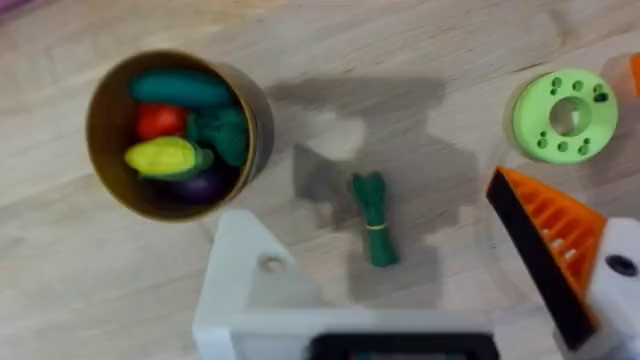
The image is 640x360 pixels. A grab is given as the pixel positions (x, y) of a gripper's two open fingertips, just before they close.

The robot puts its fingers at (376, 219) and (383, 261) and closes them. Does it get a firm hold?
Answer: No

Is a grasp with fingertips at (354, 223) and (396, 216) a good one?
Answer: Yes

